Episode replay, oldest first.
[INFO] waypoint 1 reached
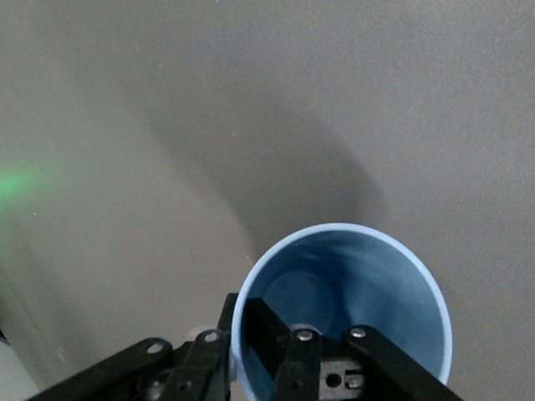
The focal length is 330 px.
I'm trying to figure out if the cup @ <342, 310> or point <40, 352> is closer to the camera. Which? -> Pretty sure it's the cup @ <342, 310>.
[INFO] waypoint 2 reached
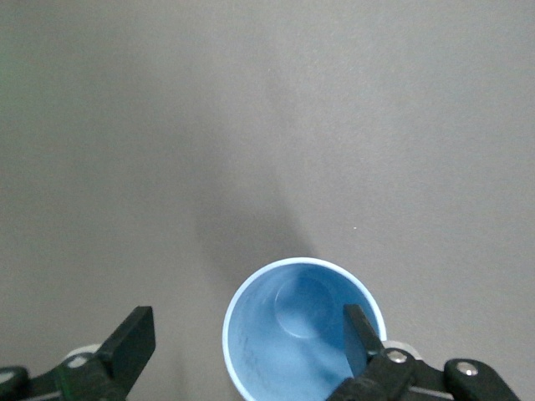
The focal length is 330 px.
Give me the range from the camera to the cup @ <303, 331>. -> 24.8 cm.
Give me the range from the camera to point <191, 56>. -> 30.6 cm or so.
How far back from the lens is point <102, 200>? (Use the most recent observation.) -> That's 29.1 cm.
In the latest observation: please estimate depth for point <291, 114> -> I'd estimate 28.7 cm.
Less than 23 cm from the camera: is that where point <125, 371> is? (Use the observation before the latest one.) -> yes
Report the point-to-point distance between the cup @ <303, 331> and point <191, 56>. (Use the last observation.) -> That's roughly 26.5 cm.
